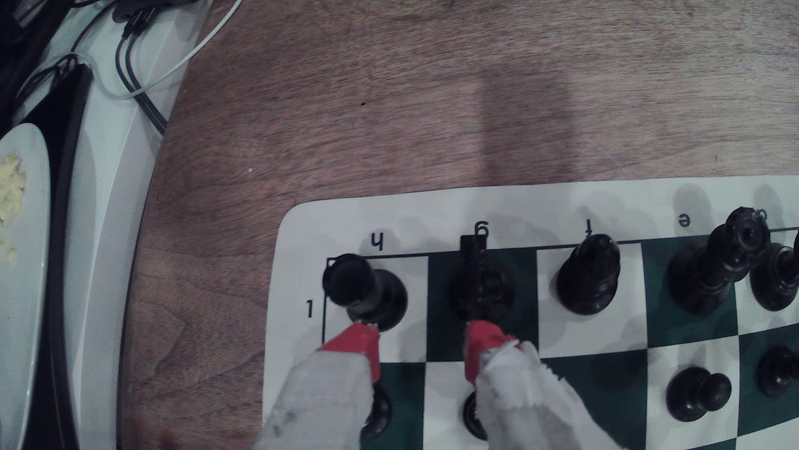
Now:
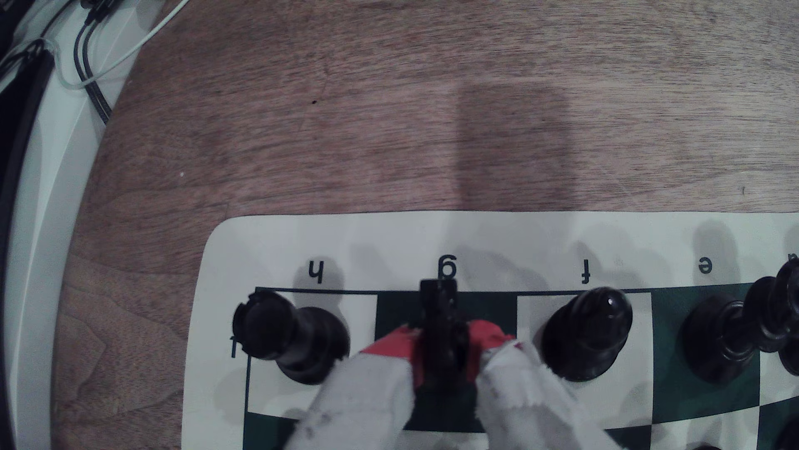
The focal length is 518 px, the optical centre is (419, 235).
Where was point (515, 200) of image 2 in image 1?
[531, 176]
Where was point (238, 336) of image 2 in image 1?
[327, 291]
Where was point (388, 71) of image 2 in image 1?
[421, 76]
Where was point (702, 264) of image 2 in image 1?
[681, 219]
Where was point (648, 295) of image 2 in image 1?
[638, 245]
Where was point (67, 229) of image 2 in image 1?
[129, 227]
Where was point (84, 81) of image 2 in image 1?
[132, 92]
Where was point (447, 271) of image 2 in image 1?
[481, 233]
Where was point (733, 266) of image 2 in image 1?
[708, 219]
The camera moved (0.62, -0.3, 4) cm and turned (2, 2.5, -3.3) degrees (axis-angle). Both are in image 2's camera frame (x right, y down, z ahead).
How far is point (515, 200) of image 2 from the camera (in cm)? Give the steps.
Same point in image 1: (531, 176)
Lens distortion: small
With the camera's turn undone = (531, 176) rotated by (-2, -2.5, 3.3) degrees = (510, 200)
Shift in x = 510 − 515 = -5 px, too small to triangulate
Depth by eye ≈ 14.6 cm
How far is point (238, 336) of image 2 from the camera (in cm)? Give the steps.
Same point in image 1: (327, 291)
Lens distortion: too large to triangulate
Depth by eye ≈ 10.8 cm
